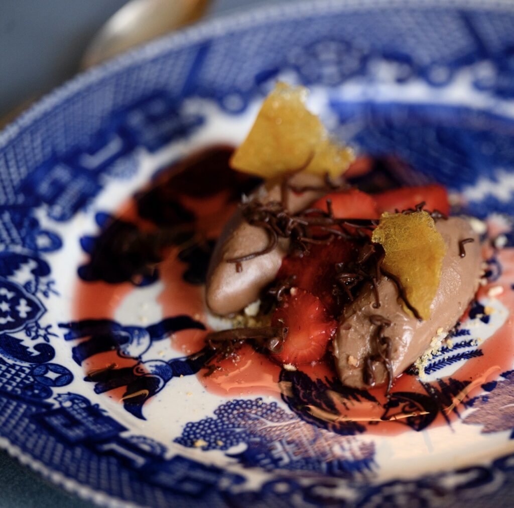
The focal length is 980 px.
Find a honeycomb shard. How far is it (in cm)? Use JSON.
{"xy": [289, 140], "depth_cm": 34.3}
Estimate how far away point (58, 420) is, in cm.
27.9
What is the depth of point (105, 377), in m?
0.303
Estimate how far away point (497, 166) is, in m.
0.376
